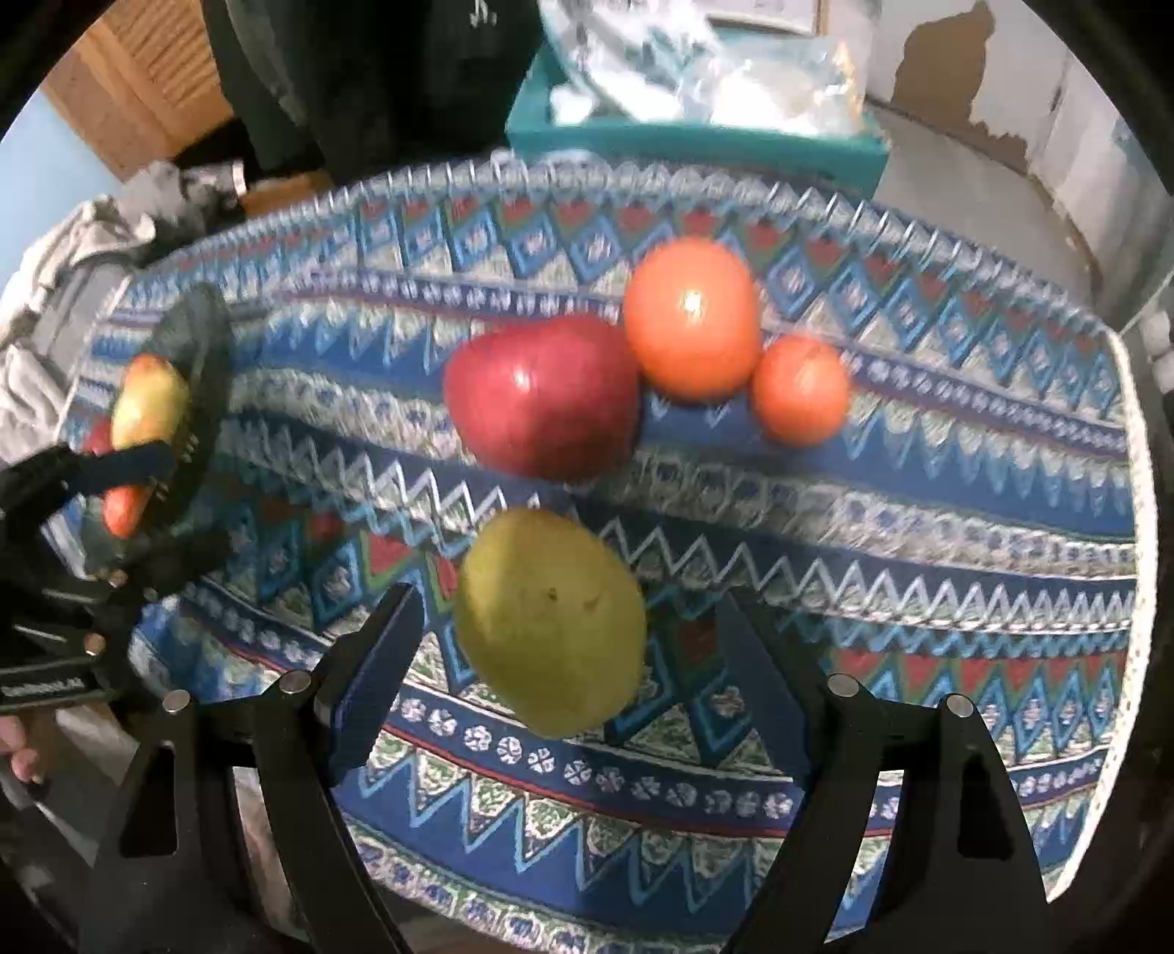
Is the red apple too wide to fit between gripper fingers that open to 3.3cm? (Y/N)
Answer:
Y
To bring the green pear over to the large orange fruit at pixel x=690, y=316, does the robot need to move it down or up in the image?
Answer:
up
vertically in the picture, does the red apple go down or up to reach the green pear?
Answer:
down
